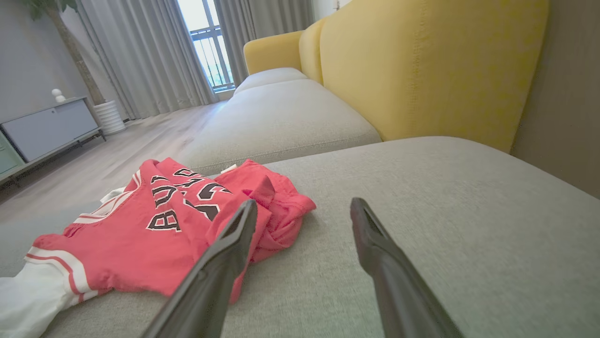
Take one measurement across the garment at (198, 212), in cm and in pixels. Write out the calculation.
Physical size ≈ 27.3 cm
Edges: (55, 268), (286, 178)
Apparent size = √((286 − 55)² + (268 − 178)²) = 248 px
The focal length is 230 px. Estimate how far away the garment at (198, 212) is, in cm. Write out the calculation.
Depth = focal length × physical size / apparent size = 230 × 27.3 / 248 = 25.3 cm
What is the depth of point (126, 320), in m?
0.180
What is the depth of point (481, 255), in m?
0.187
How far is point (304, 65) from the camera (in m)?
2.102
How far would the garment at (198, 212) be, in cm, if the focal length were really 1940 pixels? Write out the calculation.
Depth = focal length × physical size / apparent size = 1940 × 27.3 / 248 = 213.6 cm
